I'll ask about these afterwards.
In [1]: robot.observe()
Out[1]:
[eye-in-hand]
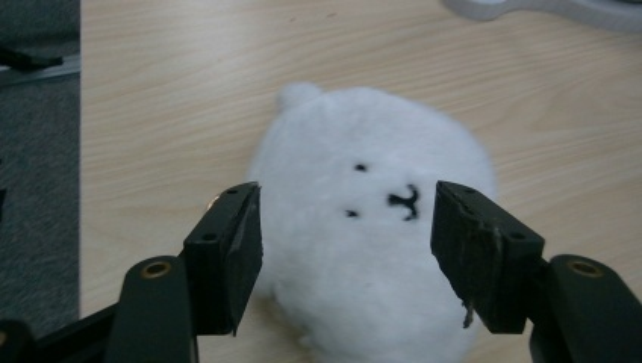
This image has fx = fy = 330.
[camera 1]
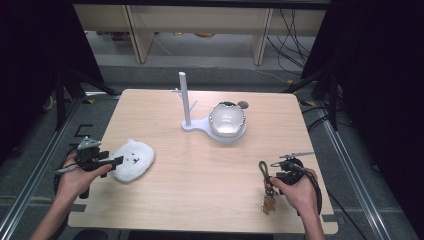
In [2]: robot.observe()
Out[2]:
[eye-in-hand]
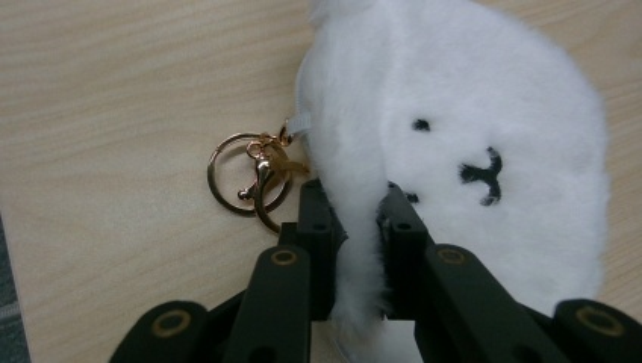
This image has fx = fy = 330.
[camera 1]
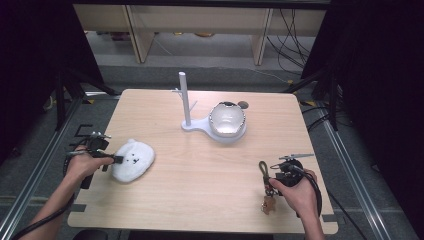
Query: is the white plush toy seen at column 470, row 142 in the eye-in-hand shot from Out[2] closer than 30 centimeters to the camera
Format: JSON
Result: {"answer": true}
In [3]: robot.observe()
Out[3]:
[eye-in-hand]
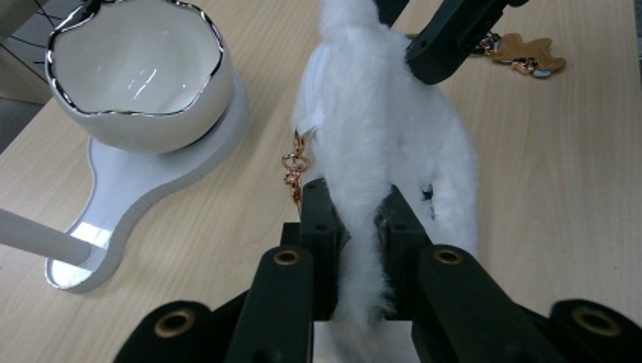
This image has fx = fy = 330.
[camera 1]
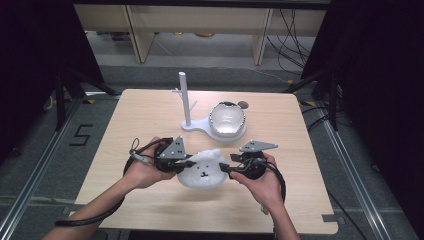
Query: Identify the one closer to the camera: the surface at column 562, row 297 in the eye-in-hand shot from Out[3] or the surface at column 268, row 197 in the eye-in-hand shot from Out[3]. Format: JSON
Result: {"answer": "surface at column 562, row 297 in the eye-in-hand shot from Out[3]"}
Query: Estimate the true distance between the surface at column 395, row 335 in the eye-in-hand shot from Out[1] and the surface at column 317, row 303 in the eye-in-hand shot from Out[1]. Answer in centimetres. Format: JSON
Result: {"answer_cm": 3.8}
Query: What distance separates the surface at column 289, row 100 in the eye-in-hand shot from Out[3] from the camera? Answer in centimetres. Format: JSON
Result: {"answer_cm": 31.9}
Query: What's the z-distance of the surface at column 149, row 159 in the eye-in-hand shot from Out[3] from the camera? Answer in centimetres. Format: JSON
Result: {"answer_cm": 29.9}
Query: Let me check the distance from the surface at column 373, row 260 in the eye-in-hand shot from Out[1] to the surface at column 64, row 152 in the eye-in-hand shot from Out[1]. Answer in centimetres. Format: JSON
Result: {"answer_cm": 108.2}
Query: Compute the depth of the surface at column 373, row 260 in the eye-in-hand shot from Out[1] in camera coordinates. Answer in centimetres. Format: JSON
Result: {"answer_cm": 16.4}
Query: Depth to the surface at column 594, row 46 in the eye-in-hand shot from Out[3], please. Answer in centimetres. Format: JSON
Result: {"answer_cm": 27.6}
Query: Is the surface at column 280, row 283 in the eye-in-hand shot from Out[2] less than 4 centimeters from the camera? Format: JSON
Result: {"answer": false}
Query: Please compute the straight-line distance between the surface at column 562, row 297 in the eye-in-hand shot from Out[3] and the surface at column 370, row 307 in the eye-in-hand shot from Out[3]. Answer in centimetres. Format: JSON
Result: {"answer_cm": 17.6}
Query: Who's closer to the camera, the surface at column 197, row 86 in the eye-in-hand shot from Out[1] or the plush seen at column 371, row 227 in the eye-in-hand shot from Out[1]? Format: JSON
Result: {"answer": "plush seen at column 371, row 227 in the eye-in-hand shot from Out[1]"}
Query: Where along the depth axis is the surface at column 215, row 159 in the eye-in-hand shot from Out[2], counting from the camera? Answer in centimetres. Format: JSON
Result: {"answer_cm": 12.0}
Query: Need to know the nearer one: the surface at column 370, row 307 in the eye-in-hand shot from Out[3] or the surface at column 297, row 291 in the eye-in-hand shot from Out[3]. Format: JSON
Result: {"answer": "surface at column 297, row 291 in the eye-in-hand shot from Out[3]"}
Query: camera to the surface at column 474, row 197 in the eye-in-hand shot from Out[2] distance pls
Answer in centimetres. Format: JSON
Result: {"answer_cm": 12.2}
